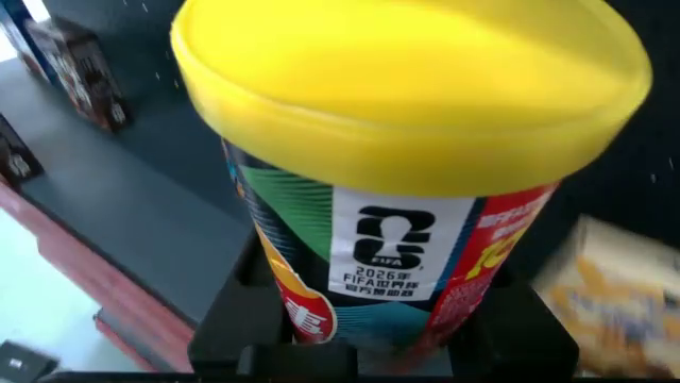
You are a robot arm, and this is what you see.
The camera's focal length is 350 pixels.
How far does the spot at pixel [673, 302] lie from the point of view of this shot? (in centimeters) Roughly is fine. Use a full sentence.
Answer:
The range from the camera to the spot at pixel [673, 302] is 22 centimeters.
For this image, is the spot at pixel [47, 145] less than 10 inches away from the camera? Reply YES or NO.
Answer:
NO
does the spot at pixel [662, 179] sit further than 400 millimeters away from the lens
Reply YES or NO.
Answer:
NO
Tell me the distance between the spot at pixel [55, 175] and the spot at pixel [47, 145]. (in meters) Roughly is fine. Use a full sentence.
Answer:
Measured point to point, the spot at pixel [55, 175] and the spot at pixel [47, 145] are 0.08 meters apart.
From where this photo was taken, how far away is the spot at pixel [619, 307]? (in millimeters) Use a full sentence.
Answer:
The camera is separated from the spot at pixel [619, 307] by 245 millimeters.
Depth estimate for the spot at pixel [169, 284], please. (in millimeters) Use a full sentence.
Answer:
The camera sees the spot at pixel [169, 284] at a depth of 376 millimeters.
